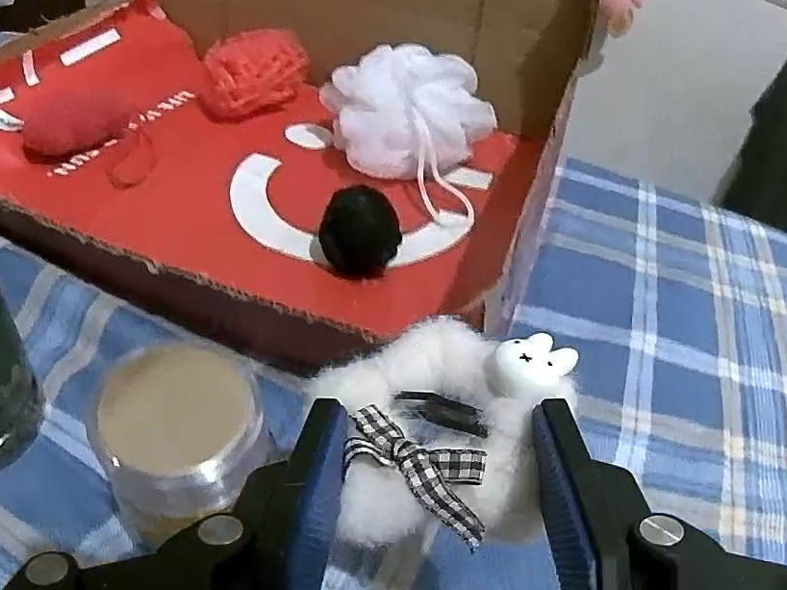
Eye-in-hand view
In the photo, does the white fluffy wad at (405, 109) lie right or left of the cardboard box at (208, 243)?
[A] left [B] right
[B] right

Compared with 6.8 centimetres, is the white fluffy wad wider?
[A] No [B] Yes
[B] Yes

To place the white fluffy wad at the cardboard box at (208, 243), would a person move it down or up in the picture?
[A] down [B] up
[A] down

